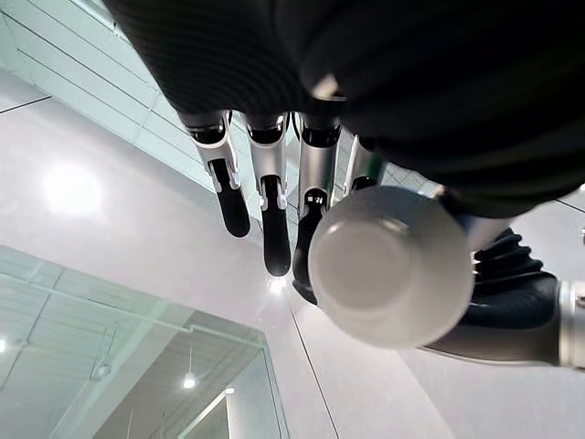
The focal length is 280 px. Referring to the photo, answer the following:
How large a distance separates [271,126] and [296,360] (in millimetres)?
1362

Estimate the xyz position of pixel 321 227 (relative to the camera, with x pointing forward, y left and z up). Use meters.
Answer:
(0.125, -0.011, 0.004)

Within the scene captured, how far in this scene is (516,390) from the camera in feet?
2.48

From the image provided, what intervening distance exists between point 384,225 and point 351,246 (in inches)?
0.59

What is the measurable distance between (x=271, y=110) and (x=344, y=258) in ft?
0.20

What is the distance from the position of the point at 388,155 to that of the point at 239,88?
0.132 feet

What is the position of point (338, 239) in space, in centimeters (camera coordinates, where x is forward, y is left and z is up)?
(11.4, -1.7, -0.1)

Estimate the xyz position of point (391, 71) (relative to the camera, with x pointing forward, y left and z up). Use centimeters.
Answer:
(5.1, -1.7, 3.0)

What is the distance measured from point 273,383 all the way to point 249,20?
1.52 meters

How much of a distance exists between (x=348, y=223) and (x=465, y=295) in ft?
0.17

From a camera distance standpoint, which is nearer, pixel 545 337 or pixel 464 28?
pixel 464 28

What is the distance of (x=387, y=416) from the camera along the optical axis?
0.91 metres

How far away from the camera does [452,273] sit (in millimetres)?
102

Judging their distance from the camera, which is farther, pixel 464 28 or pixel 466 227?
pixel 466 227

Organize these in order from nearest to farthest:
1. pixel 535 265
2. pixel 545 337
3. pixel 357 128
pixel 357 128, pixel 545 337, pixel 535 265

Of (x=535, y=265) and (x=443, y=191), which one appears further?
(x=535, y=265)

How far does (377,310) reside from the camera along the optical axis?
110 mm

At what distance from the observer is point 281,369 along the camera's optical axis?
53.68 inches

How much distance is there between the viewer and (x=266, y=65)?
62mm

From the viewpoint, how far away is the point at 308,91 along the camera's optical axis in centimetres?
6.6

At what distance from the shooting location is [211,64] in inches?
2.52

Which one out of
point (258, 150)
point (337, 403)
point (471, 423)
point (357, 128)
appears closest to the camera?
point (357, 128)

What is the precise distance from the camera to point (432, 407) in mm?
853
